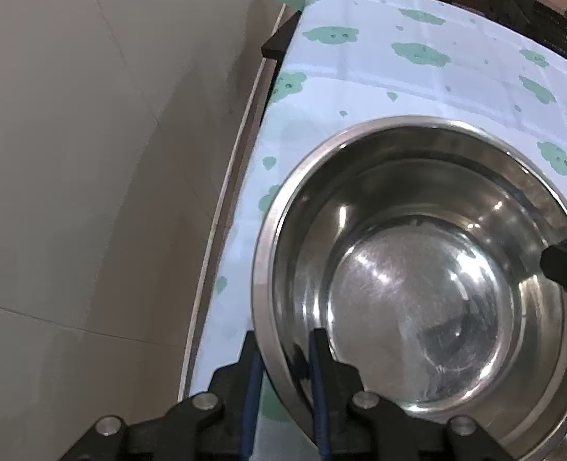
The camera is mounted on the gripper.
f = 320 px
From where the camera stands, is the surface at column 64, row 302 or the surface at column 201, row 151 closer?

The surface at column 64, row 302.

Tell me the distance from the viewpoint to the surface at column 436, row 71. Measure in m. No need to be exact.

0.30m.

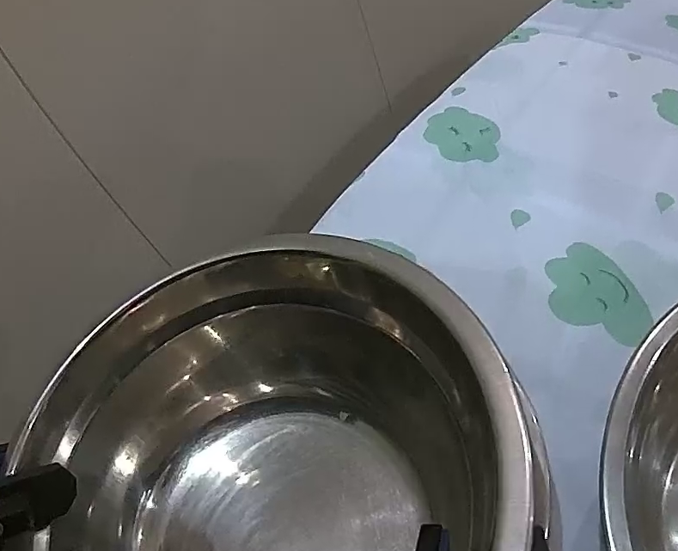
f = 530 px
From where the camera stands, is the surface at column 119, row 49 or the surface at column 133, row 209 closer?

The surface at column 119, row 49.

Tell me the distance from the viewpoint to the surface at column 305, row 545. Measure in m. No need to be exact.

0.16m.

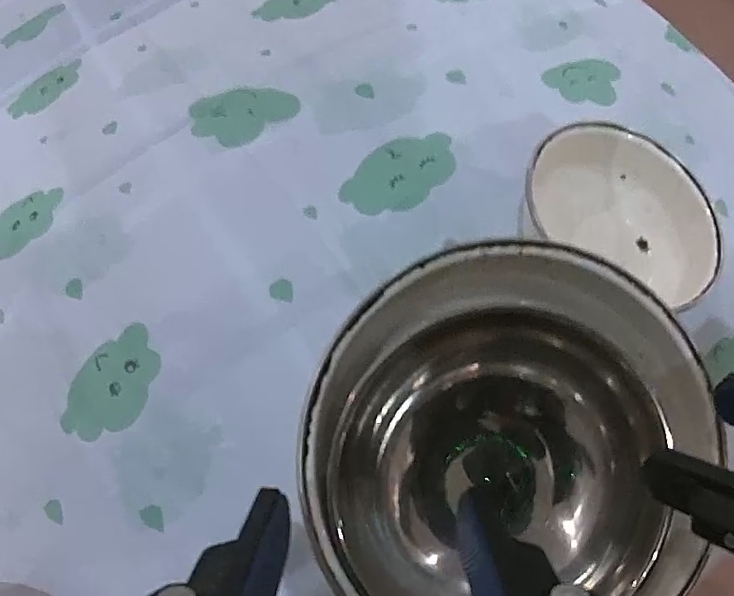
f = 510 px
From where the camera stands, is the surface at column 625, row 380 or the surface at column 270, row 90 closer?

The surface at column 625, row 380.

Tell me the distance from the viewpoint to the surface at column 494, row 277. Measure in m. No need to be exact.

0.18m.

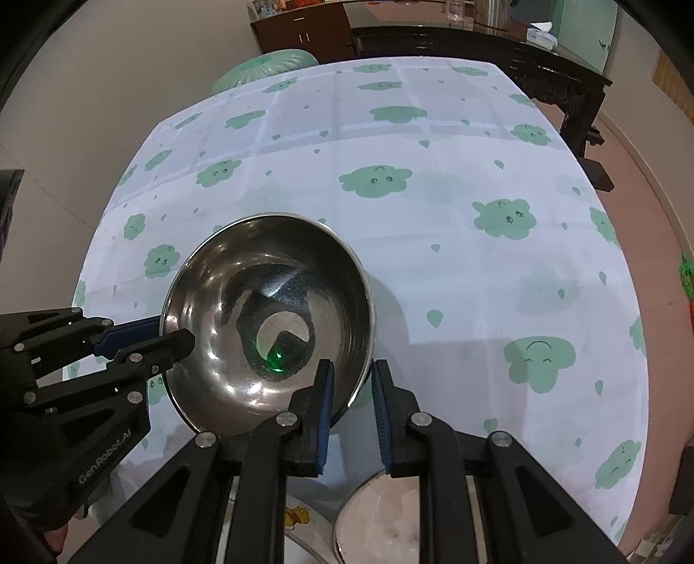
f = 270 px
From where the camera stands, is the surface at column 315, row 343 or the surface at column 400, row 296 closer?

The surface at column 315, row 343.

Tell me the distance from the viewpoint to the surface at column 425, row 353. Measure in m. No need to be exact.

0.18m.

